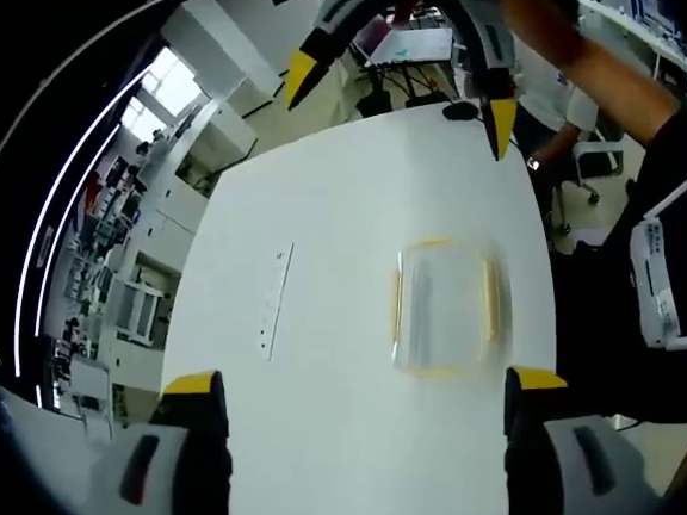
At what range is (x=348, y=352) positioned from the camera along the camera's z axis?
0.448 metres

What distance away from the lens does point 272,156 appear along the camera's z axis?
0.902 metres

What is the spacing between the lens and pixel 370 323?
452 millimetres

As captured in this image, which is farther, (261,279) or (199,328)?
(199,328)

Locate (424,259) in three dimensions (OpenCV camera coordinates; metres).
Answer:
(0.150, 0.003, 0.452)

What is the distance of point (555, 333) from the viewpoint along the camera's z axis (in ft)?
0.927

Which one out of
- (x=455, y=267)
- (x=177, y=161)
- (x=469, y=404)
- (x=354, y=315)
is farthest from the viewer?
(x=177, y=161)

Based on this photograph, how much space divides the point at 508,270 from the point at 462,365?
0.181 m

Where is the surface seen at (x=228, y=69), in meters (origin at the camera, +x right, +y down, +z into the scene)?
(-1.864, -2.895, 2.792)

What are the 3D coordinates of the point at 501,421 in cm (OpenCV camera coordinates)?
(24.0, 25.9, 27.1)

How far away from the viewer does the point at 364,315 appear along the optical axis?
465 millimetres

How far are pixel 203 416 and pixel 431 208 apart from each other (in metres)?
0.506

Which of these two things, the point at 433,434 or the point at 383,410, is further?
the point at 383,410

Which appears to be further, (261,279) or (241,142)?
(241,142)

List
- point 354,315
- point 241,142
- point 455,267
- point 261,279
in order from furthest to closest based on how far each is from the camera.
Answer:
point 241,142
point 261,279
point 354,315
point 455,267

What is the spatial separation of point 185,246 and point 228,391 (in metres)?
1.980

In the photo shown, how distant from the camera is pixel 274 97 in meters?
3.496

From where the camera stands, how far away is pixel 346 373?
432mm

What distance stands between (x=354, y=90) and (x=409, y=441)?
2.900m

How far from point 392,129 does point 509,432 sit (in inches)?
28.81

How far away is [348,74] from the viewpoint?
7.860 ft

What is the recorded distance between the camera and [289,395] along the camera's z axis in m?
0.466

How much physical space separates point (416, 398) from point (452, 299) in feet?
0.591
